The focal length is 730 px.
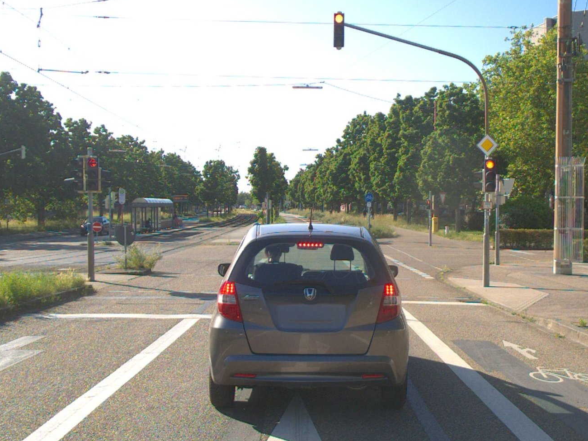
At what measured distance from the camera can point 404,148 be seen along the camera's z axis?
2629 inches

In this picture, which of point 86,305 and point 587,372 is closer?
point 587,372

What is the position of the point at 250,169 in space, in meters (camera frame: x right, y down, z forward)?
(-3.40, -3.81, 57.08)

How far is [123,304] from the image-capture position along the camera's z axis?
46.3 feet

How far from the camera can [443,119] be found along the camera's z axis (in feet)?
181

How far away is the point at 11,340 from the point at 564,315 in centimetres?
850

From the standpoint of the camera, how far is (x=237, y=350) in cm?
573

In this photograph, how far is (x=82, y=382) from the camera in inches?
282

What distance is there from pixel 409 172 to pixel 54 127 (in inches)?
1552

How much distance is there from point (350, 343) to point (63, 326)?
22.5 feet

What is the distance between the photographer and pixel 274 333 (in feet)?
18.5

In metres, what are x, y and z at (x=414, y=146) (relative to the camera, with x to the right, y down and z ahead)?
(11.12, -6.53, 67.14)

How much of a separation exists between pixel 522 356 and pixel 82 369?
5.08 m

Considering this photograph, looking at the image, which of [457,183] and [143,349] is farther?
[457,183]

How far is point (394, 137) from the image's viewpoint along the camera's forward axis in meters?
77.0

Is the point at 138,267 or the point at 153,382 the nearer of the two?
the point at 153,382

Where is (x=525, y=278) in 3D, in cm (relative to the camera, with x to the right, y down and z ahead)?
(664, 158, 2061)

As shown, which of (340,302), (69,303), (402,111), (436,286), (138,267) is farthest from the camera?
(402,111)

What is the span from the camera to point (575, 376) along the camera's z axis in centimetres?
759

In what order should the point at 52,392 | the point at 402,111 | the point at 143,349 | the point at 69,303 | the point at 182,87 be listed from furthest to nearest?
1. the point at 402,111
2. the point at 182,87
3. the point at 69,303
4. the point at 143,349
5. the point at 52,392

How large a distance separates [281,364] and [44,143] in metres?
67.9

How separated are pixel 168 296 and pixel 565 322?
8.28 metres

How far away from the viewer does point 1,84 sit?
69.1 m
